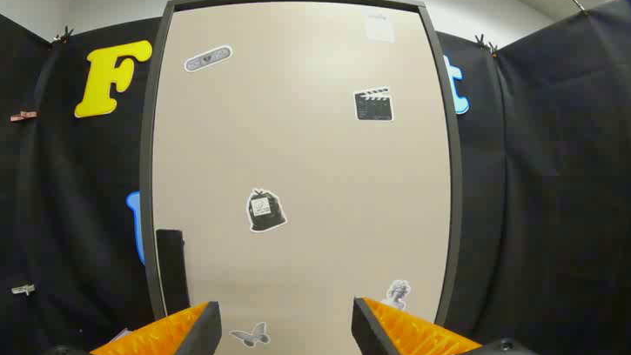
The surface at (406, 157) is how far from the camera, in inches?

12.0 in

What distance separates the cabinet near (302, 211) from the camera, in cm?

29.7 cm

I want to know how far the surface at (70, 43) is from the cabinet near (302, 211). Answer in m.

1.172 m

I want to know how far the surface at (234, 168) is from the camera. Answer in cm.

29.5 cm

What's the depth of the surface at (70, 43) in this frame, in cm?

65.7 cm

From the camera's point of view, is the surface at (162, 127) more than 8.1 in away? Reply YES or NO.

YES

